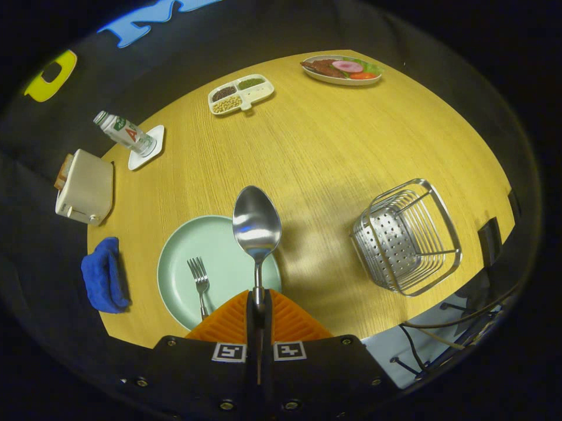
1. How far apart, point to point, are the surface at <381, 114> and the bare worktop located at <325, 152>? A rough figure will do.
17 centimeters
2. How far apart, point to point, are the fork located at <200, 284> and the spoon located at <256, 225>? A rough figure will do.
18 centimeters
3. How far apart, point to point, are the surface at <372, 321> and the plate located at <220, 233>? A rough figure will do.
26 centimeters
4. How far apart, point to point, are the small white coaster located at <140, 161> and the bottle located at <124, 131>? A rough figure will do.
11 centimeters
